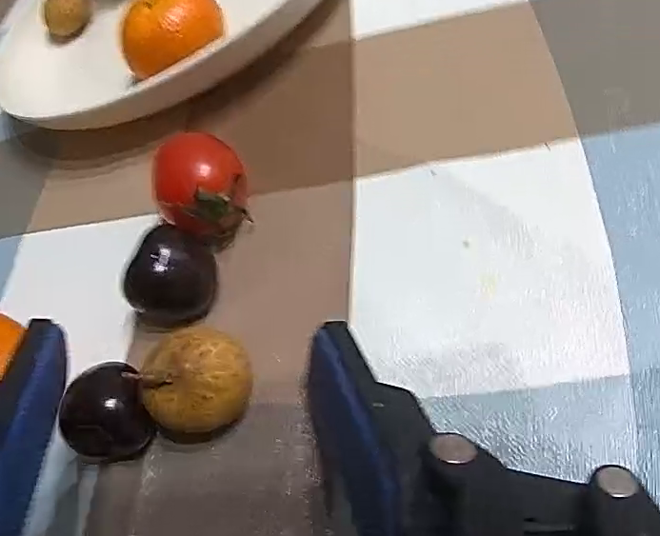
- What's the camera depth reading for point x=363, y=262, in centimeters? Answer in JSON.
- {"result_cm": 15.2}
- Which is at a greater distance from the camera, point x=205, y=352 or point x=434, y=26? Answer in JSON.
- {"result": "point x=434, y=26"}
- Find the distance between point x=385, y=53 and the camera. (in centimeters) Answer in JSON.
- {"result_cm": 18.9}
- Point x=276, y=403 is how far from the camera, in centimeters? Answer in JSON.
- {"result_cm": 13.9}
